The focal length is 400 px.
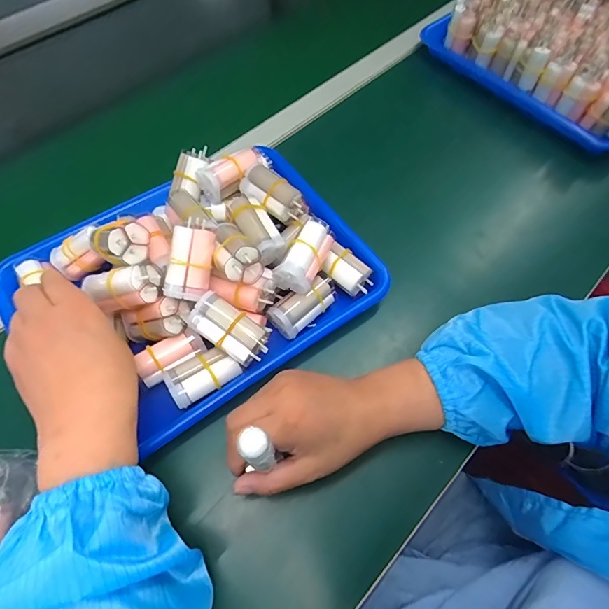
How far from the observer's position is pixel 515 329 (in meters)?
0.349

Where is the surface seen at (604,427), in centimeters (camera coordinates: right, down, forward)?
(23.5, 9.6, 31.6)

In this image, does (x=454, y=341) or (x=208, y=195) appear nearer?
(x=454, y=341)

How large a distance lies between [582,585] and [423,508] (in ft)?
0.408

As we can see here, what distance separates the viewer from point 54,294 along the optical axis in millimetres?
313

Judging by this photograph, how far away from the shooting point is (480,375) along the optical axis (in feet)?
1.059

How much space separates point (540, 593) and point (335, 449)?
156mm

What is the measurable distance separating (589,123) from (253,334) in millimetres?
520

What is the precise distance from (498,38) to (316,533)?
671mm

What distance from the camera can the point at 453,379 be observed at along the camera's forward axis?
0.328 metres

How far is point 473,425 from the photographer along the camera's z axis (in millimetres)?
323

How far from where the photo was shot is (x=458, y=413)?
0.321 meters

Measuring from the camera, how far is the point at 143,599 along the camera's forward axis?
23.2cm

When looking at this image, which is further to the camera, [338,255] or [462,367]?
[338,255]

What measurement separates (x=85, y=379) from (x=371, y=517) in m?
0.267

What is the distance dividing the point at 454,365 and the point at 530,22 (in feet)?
1.823

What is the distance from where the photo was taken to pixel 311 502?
14.56 inches

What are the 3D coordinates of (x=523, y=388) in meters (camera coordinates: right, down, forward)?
(0.169, 0.065, 0.311)

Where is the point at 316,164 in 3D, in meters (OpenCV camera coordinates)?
(0.021, -0.244, 0.705)

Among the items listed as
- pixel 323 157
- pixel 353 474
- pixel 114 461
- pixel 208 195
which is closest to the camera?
pixel 114 461

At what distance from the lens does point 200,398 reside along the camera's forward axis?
0.345 m

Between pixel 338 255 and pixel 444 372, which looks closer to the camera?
pixel 444 372

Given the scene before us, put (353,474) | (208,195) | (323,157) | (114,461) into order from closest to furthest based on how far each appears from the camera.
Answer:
(114,461), (353,474), (208,195), (323,157)
